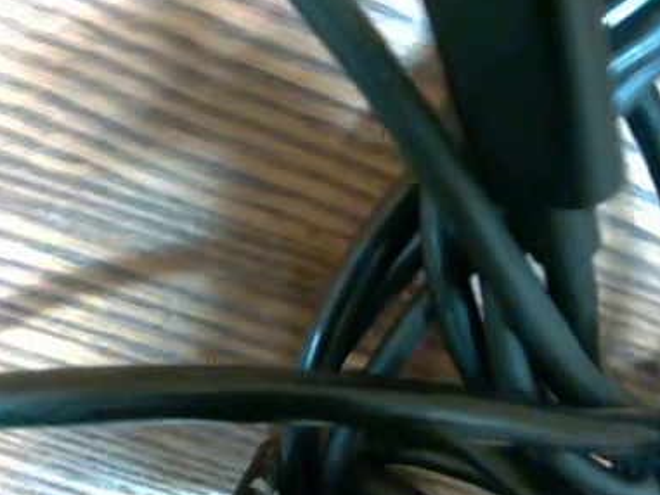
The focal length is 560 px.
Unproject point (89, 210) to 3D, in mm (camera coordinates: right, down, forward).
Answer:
(-38, -6, 90)

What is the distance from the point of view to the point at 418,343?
0.089 m

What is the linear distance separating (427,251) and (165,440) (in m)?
0.055

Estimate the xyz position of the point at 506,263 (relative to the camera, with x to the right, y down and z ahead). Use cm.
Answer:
(2.3, 0.2, 7.4)

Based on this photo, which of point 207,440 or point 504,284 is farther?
point 207,440

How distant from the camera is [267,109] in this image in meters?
0.088

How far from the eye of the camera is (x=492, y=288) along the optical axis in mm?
76

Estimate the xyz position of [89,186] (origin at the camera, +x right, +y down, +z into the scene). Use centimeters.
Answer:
(-3.8, -1.0, 8.9)

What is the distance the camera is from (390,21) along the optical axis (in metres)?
0.086

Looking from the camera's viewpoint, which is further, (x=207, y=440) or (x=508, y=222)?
(x=207, y=440)

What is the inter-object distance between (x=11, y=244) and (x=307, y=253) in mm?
48

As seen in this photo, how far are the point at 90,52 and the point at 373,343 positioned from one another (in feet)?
0.208

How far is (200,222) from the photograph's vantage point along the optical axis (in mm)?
90

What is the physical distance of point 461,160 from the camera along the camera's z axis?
0.241 feet

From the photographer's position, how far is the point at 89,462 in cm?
9.6

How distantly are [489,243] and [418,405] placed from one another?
0.081 feet

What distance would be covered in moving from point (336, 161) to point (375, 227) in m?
0.012

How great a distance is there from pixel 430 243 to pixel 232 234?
0.103 feet

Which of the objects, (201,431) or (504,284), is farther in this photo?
(201,431)

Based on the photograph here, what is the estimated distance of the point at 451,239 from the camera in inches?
3.17

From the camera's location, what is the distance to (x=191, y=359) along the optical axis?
0.094 metres
